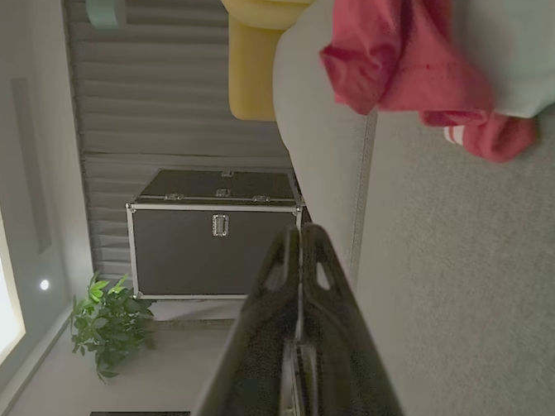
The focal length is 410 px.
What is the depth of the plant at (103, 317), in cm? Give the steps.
Physical size ≈ 62.4 cm
Edge pixels: (84, 298), (135, 350)
Size in pixels = √((135 - 84)² + (350 - 298)²) = 73 px
Distance from the camera = focal length × physical size / size in pixels = 410 × 62.4 / 73 = 350.5 cm
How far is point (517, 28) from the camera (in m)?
0.145
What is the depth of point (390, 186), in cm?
32.9
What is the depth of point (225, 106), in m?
3.613
